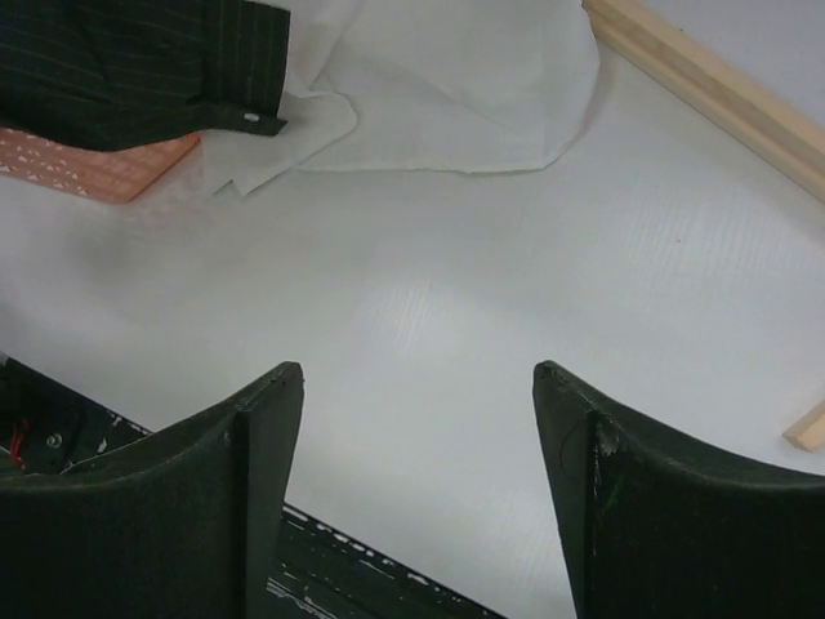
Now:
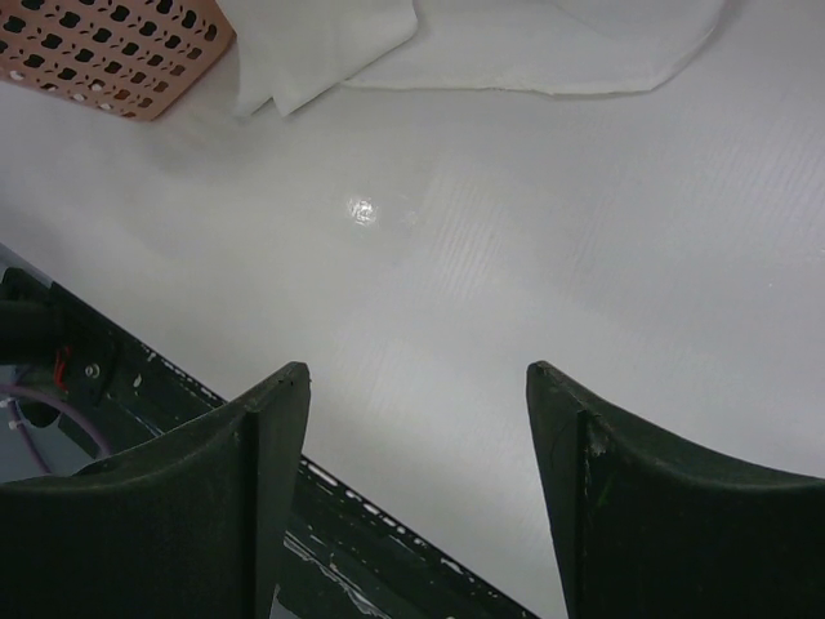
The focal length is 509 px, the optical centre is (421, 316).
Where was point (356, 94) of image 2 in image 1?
[307, 176]
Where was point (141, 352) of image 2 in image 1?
[106, 418]
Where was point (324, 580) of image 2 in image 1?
[300, 613]
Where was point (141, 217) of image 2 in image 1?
[104, 290]
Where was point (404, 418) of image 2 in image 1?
[365, 450]
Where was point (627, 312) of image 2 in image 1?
[543, 340]
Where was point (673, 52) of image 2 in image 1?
[556, 140]
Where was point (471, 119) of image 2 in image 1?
[405, 193]
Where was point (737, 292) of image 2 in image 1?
[624, 317]
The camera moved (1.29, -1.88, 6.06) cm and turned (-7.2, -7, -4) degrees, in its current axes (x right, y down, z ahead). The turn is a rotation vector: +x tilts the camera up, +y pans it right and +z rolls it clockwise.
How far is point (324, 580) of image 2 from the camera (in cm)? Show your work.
Same point in image 1: (300, 613)
Lens distortion: small
Without the rotation = (300, 613) rotated by (7.2, 7, 4) degrees = (353, 521)
Disparity in y = 521 - 580 = -59 px
Pixels from centre = 521 - 316 = 205 px
Depth = (focal length × move down - pixels from centre × move ahead) / disparity = (509 × (-1.88) - 205 × 6.06) / (-59) = (-956.92 - 1242.3) / (-59) = -2199.22 / (-59) = 37.3 cm
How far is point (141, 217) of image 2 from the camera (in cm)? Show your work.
Same point in image 1: (104, 290)
Lens distortion: small
Without the rotation = (104, 290) rotated by (7.2, 7, 4) degrees = (185, 210)
Disparity in x = 185 - 141 = 44 px
Pixels from centre = 185 - 421 = -236 px
Depth = (focal length × move right - pixels from centre × move ahead) / disparity = (509 × 1.29 - (-236) × 6.06) / 44 = (656.61 - (-1430.16)) / 44 = 2086.77 / 44 = 47.4 cm
